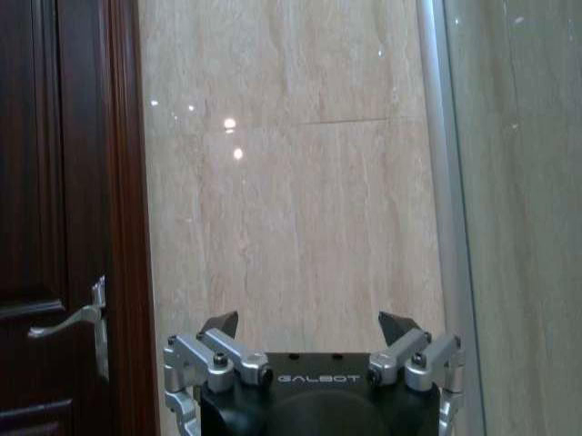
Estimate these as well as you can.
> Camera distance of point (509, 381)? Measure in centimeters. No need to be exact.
About 52 cm
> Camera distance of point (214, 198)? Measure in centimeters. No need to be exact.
About 51 cm
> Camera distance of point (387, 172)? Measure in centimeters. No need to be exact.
About 55 cm
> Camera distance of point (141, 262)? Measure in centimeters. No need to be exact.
About 47 cm
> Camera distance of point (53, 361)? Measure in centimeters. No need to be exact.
About 55 cm
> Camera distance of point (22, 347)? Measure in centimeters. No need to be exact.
About 55 cm
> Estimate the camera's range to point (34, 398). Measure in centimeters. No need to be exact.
About 55 cm
